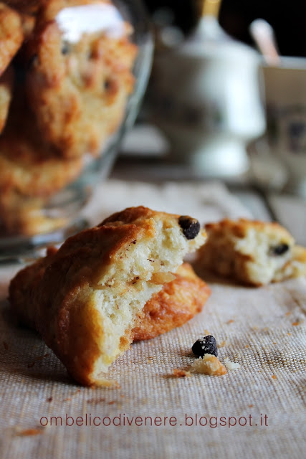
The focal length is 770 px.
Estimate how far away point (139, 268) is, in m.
0.219
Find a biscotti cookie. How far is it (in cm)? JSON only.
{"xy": [101, 285], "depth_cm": 21.5}
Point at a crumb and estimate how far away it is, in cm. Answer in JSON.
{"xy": [208, 366], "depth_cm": 21.4}
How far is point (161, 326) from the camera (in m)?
0.232
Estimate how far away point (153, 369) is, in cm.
21.5
